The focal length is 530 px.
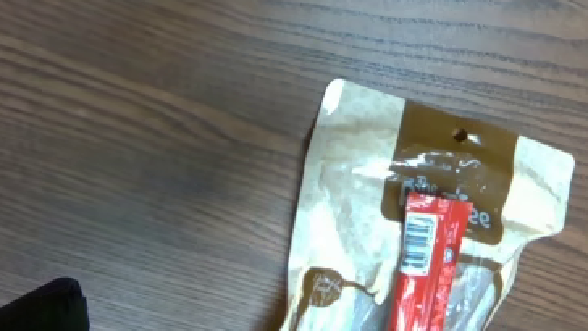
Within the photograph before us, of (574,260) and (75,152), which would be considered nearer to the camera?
(75,152)

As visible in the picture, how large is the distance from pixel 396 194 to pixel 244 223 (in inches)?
3.35

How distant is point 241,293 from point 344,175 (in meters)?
0.092

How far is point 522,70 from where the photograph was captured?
281mm

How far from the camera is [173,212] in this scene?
29.2cm

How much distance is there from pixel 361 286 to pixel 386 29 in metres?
0.138

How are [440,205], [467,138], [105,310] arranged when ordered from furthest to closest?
[105,310] → [467,138] → [440,205]

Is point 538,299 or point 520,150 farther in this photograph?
point 538,299

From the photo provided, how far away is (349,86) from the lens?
0.278 m

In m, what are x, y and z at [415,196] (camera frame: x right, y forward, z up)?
(0.061, 0.261, -0.015)

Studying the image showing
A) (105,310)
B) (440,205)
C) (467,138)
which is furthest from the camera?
(105,310)

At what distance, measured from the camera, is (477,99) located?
28.4 cm

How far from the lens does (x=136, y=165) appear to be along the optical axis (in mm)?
284

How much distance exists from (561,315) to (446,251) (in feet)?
0.391

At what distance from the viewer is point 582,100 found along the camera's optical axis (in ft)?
0.942

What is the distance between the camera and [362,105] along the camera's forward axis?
0.279m

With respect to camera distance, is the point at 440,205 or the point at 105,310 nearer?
the point at 440,205

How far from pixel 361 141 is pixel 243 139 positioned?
0.205 ft

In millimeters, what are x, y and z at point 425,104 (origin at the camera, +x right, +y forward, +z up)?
(73, 283, 34)

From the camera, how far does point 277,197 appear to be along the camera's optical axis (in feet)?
0.960

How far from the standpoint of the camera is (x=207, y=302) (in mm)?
306

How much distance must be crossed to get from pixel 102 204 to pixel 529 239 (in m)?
0.235

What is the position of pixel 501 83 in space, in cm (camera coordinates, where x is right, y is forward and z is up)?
(11.7, 28.2, 4.6)
